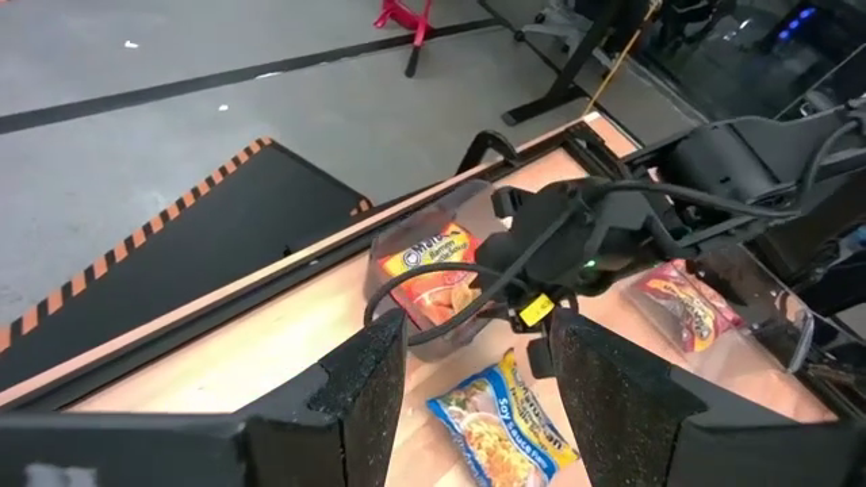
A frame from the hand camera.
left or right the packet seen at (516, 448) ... right
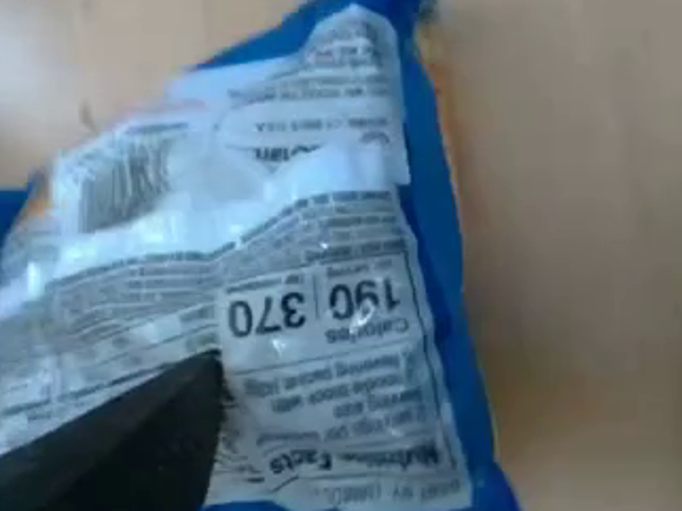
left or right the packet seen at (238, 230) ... left
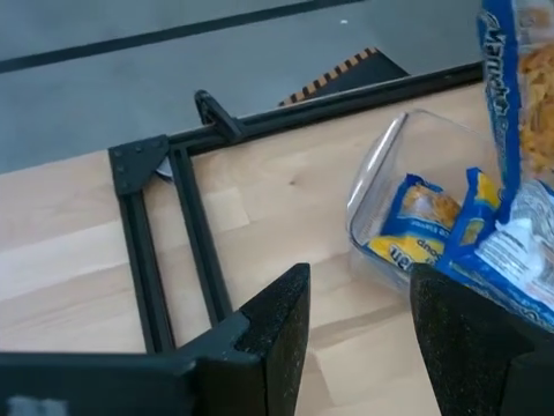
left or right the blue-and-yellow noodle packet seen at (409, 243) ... right
